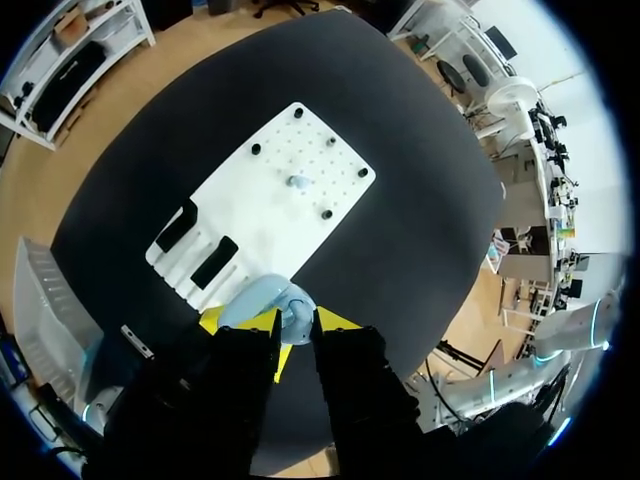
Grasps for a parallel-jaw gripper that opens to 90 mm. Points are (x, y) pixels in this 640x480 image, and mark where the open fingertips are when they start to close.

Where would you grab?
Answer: [[170, 214], [193, 239]]

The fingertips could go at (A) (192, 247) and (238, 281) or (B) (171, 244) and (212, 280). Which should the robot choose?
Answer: A

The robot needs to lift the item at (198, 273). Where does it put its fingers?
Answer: [[203, 249], [230, 274]]

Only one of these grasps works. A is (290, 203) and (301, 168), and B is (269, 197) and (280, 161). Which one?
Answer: A

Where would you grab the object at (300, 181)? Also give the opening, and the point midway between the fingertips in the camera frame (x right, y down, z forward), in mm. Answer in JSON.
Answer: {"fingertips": [[291, 198], [300, 173]], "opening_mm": 34, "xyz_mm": [-13, -58, 252]}

